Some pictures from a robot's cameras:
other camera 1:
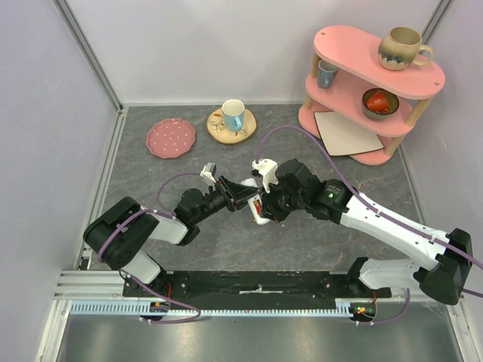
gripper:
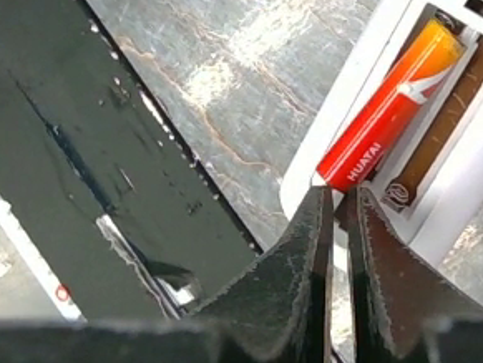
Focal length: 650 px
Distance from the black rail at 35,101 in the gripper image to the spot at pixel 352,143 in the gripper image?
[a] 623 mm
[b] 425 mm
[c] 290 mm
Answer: c
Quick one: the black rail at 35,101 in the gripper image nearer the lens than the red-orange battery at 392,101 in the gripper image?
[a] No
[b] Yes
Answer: a
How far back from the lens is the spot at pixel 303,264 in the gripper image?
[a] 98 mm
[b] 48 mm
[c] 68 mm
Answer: a
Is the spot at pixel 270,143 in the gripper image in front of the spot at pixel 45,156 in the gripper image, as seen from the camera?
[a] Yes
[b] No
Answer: a
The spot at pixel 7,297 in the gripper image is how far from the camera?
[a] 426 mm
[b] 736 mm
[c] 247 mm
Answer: a
